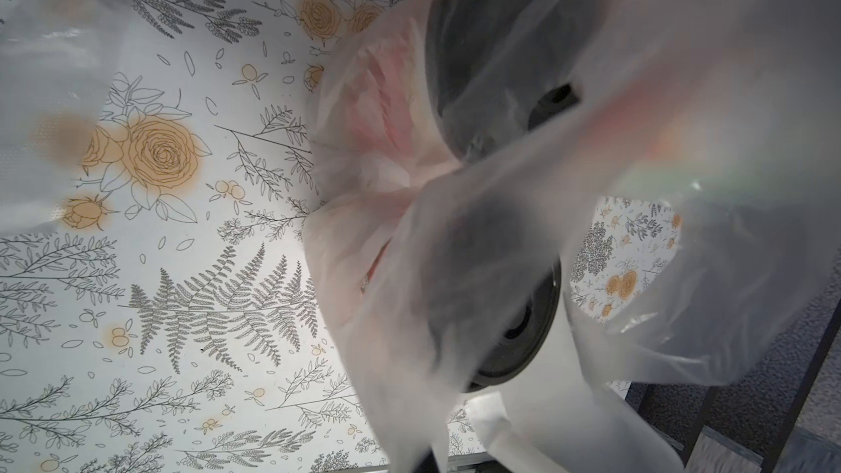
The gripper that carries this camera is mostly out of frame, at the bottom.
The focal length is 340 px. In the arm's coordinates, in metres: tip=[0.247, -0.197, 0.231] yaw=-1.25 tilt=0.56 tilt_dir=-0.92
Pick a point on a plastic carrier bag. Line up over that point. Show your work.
Plastic carrier bag: at (16, 87)
Going straight down, the gripper lands at: (271, 263)
Gap right in the picture ≈ -0.119 m
Gap up in the picture ≈ 0.111 m
Picture right, in the arm's axes = (cos(yaw), sin(yaw)) = (cos(-1.25), sin(-1.25)) = (0.315, -0.949)
Picture up, in the arm's axes = (-sin(yaw), cos(yaw)) = (0.949, 0.315)
Move = gap right × picture right + gap up × picture up = -0.119 × (0.315, -0.949) + 0.111 × (0.949, 0.315) = (0.068, 0.148) m
Target = tip + move = (0.247, -0.197) + (0.068, 0.148) = (0.315, -0.049) m
Distance to move = √(0.068² + 0.148²) = 0.163 m
Lined up before moving (within 0.02 m)? 0.163 ≥ 0.02, so no
